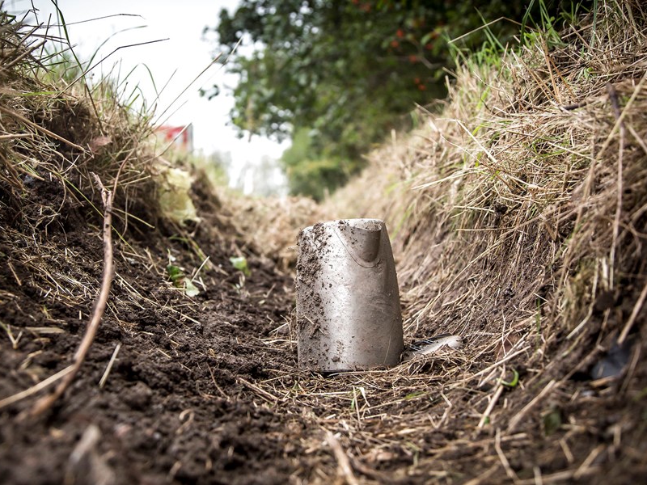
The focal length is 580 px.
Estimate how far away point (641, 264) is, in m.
0.384
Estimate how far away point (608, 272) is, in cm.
39.7
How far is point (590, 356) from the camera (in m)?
0.388
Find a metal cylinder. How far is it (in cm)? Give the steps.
Location: (347, 297)
Edge pixels: (345, 221), (350, 369)
Span in the image = sqrt((350 - 345)**2 + (369 - 221)**2) = 148 px
True span ~ 13.7 cm
Depth = focal length * true span / span in the image = 580 * 13.7 / 148 = 53.7 cm
